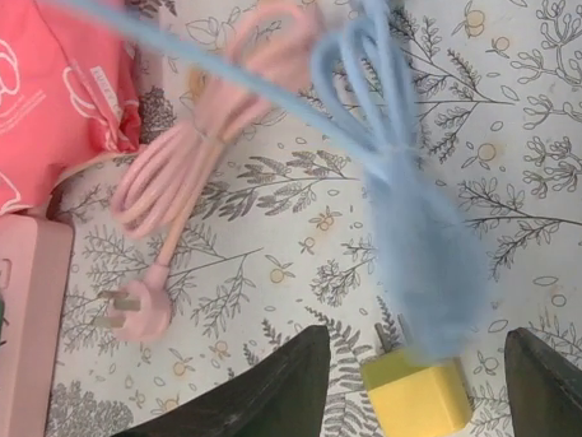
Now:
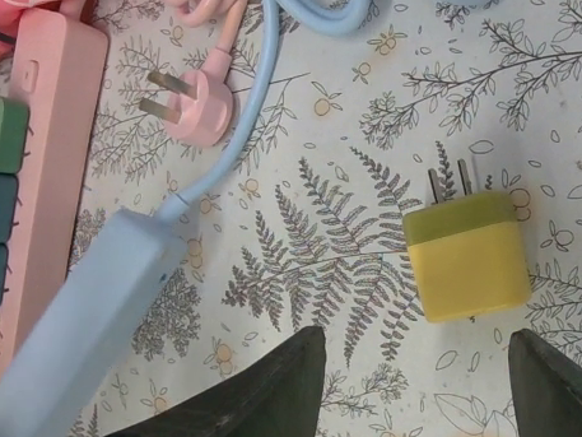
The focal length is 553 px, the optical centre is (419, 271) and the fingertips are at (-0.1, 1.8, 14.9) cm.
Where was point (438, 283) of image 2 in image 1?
[397, 415]
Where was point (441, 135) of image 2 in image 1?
[380, 292]
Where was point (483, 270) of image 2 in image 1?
[431, 400]
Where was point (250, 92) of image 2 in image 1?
[212, 267]
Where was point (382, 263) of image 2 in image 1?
[345, 401]
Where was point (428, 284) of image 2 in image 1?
[387, 417]
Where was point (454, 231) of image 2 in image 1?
[404, 371]
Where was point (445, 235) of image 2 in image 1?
[397, 376]
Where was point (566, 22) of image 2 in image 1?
[464, 197]
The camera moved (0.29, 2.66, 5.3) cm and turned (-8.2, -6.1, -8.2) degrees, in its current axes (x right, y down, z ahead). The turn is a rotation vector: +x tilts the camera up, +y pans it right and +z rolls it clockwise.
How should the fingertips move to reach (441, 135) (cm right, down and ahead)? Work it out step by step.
Same point in image 1: (380, 292)
Lens distortion: small
Corrected for the turn = (380, 292) rotated by (8.2, 6.1, 8.2) degrees = (442, 211)
Parallax in y = 211 − 135 = 76 px
Pixels from centre = 211 − 271 = -60 px
Depth = (focal length × move down − pixels from centre × move ahead) ÷ parallax = (553 × 2.66 − (-60) × 5.3) ÷ 76 = (1470.98 − (-318)) ÷ 76 = 1788.98 ÷ 76 = 23.5 cm
Right of the camera = (x − centre x) × depth ÷ focal length = (441 − 419) × 23.5 ÷ 553 = 0.9 cm
Down from the camera = (y − centre y) × depth ÷ focal length = (135 − 271) × 23.5 ÷ 553 = -5.8 cm
Offset = (right, down, depth) − fingertips = (0.9, -5.8, 23.5) − (-0.1, 1.8, 14.9) = (1.0, -7.6, 8.6) cm
Would closing now pinch that exact spot? no
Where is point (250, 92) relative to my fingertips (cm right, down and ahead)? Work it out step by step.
Same point in image 1: (212, 267)
Lens distortion: small
Corrected for the turn = (212, 267) rotated by (8.2, 6.1, 8.2) degrees = (282, 164)
Parallax in y = 164 − 92 = 72 px
Pixels from centre = 164 − 271 = -107 px
Depth = (focal length × move down − pixels from centre × move ahead) ÷ parallax = (553 × 2.66 − (-107) × 5.3) ÷ 72 = (1470.98 − (-567.1)) ÷ 72 = 2038.08 ÷ 72 = 28.3 cm
Right of the camera = (x − centre x) × depth ÷ focal length = (250 − 419) × 28.3 ÷ 553 = -8.6 cm
Down from the camera = (y − centre y) × depth ÷ focal length = (92 − 271) × 28.3 ÷ 553 = -9.2 cm
Offset = (right, down, depth) − fingertips = (-8.6, -9.2, 28.3) − (-0.1, 1.8, 14.9) = (-8.5, -11.0, 13.4) cm
Would closing now pinch that exact spot? no
